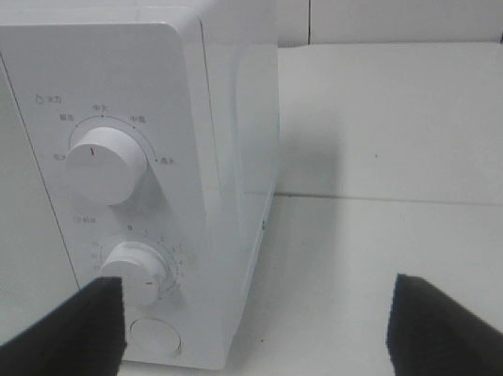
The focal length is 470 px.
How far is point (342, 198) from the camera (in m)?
0.539
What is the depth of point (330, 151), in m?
0.632
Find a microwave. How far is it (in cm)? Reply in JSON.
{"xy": [116, 103], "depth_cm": 23.2}
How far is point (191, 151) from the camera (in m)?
0.241
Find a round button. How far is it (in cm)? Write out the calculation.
Location: (152, 334)
Endpoints: (132, 324), (178, 347)
Apparent size = √((178 − 132)² + (347 − 324)²) = 51 px
True size ≈ 3.5 cm
Distance = focal length × true size ÷ apparent size = 470 × 3.5 ÷ 51 = 32.3 cm
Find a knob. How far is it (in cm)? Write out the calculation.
Location: (107, 164)
Endpoints: (86, 197), (124, 133)
Apparent size = √((124 − 86)² + (197 − 133)²) = 74 px
True size ≈ 4.0 cm
Distance = focal length × true size ÷ apparent size = 470 × 4.0 ÷ 74 = 25.4 cm
